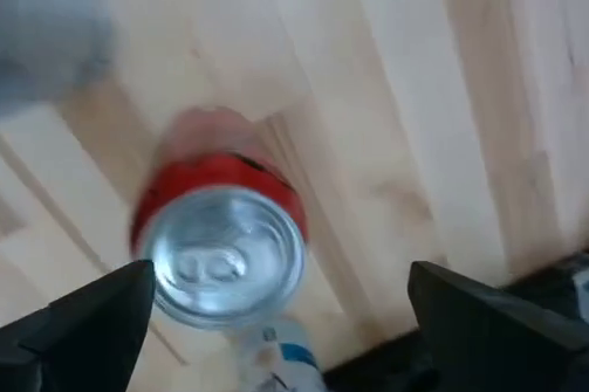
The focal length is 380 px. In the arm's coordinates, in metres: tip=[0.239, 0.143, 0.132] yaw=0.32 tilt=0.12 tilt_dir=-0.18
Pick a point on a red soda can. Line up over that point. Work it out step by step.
Red soda can: at (219, 250)
Going straight down, the gripper lands at: (275, 248)
Error right in the image: about -0.018 m
Error up in the image: about 0.000 m
Image right, in the arm's axes = (cos(yaw), sin(yaw)) = (cos(0.32), sin(0.32)) = (0.949, 0.315)
Image up, in the arm's axes = (-sin(yaw), cos(yaw)) = (-0.315, 0.949)
Move = error right * image right + error up * image up = -0.018 * (0.949, 0.315) + 0.000 * (-0.315, 0.949) = (-0.017, -0.006) m
Target = tip + move = (0.239, 0.143) + (-0.017, -0.006) = (0.222, 0.137) m
Distance to move = sqrt((-0.017)^2 + (-0.006)^2) = 0.018 m
Lined up already (within 0.02 m)? 0.018 < 0.02, so yes
